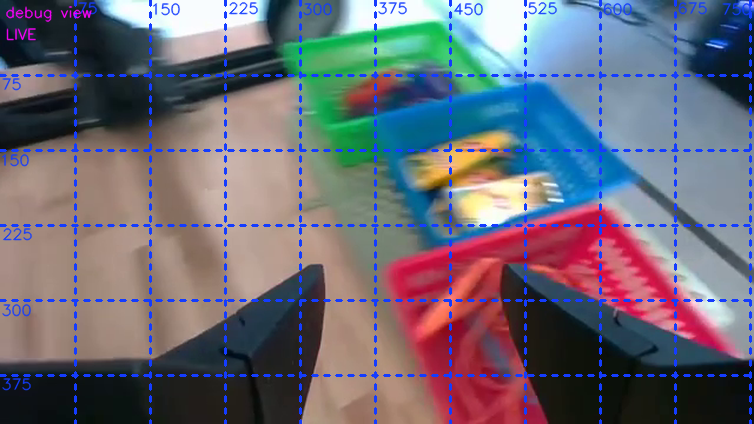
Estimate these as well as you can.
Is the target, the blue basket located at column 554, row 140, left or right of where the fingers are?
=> right
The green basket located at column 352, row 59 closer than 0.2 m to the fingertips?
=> no
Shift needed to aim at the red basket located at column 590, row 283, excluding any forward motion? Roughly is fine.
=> 0.12 m to the right, 0.08 m down
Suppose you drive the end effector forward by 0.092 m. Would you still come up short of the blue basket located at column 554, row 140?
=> yes
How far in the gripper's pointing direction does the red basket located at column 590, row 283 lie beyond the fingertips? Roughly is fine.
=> around 0.12 m
